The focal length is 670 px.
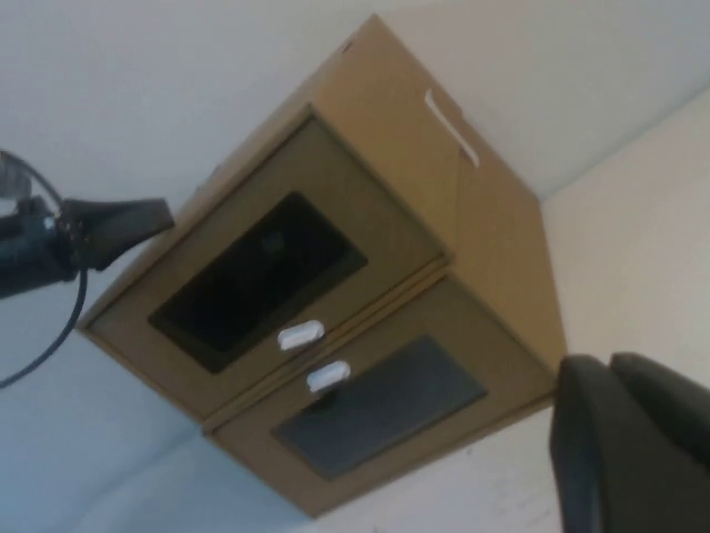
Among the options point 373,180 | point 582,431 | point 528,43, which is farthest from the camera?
point 528,43

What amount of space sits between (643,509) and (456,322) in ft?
1.364

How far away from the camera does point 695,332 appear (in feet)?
1.503

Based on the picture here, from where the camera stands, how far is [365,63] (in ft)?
1.835

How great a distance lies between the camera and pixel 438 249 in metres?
0.455

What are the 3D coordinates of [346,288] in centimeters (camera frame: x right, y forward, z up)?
(0.0, 48.3, -1.0)

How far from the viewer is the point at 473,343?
0.489 meters

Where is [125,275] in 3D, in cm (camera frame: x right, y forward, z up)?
(-16.8, 51.4, -0.1)

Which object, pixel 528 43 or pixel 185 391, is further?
pixel 528 43

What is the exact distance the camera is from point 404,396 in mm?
531

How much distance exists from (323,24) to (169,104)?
0.186m

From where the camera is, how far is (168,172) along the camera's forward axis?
2.493ft

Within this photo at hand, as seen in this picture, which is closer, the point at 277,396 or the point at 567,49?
the point at 277,396

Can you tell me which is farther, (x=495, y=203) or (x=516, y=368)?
(x=495, y=203)

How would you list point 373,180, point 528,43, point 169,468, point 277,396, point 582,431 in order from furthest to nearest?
point 169,468 > point 528,43 > point 277,396 > point 373,180 > point 582,431

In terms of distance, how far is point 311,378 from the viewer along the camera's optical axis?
527mm

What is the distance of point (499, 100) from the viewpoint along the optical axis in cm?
72.1

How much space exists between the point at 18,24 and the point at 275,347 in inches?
17.82

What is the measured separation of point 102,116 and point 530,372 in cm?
52.5

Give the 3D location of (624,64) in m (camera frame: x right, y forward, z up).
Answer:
(0.285, 0.695, 0.215)

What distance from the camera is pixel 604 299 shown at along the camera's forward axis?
56.3cm

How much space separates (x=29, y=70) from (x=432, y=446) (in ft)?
1.849

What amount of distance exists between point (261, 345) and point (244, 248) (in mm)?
88
